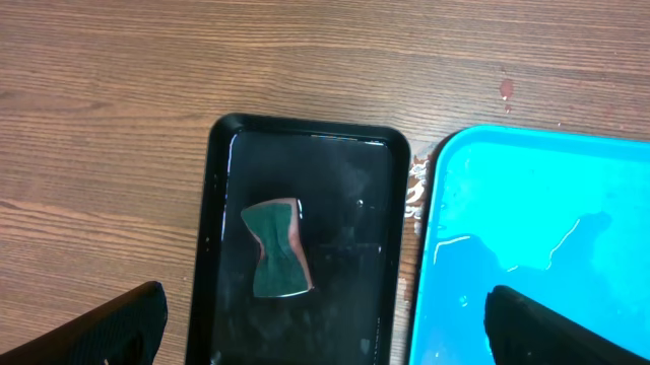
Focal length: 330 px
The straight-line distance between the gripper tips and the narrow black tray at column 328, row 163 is 0.25 metres.
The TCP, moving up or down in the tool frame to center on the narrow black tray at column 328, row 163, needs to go 0.06 metres down.
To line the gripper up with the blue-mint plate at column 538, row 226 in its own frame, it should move 0.21 metres right and 0.11 metres down.
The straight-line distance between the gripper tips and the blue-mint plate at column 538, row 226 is 0.31 metres.
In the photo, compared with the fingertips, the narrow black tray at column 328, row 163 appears higher.
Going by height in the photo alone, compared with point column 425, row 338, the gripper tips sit higher.
